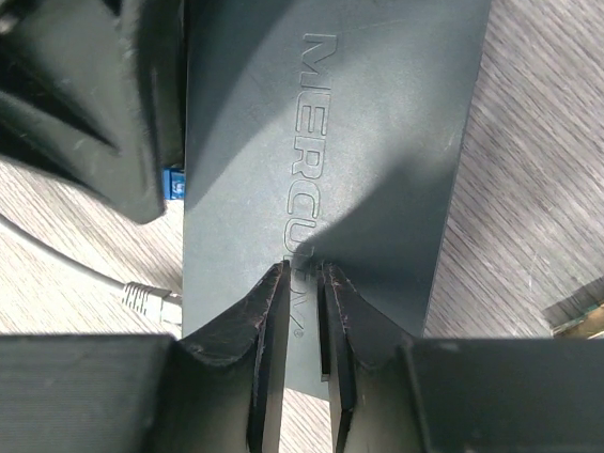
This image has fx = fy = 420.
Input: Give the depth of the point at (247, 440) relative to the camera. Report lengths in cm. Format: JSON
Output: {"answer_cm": 7.0}
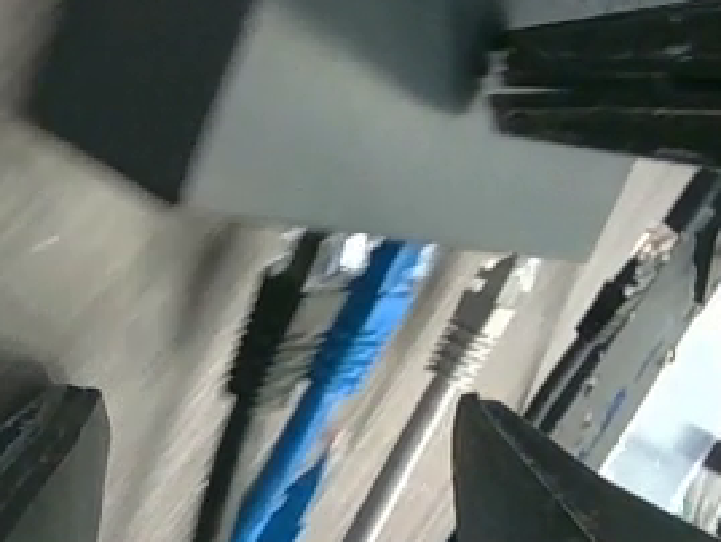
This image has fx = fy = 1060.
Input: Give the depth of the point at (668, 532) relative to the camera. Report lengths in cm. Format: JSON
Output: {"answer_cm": 9.5}
